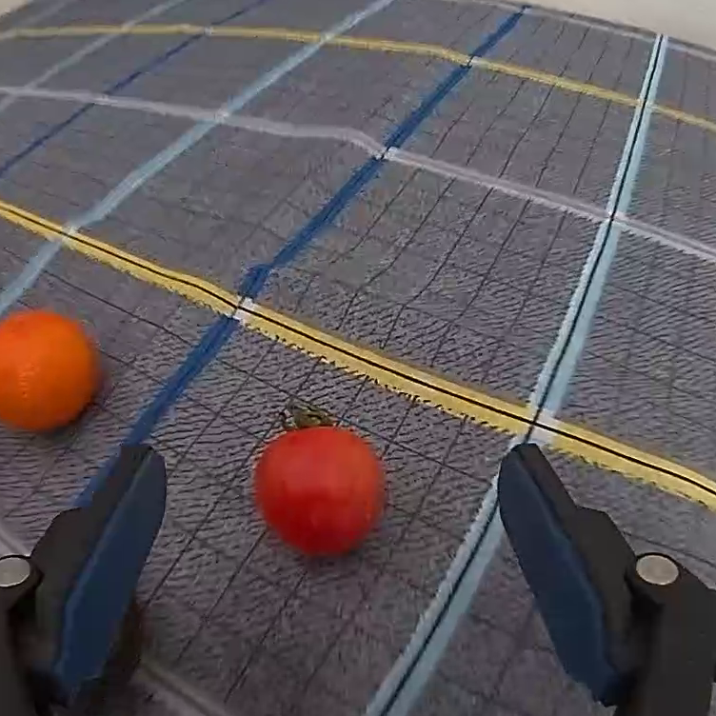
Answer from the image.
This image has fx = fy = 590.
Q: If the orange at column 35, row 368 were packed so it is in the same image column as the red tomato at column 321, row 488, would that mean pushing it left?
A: No
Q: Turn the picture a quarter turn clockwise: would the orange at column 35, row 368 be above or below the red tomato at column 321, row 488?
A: Above
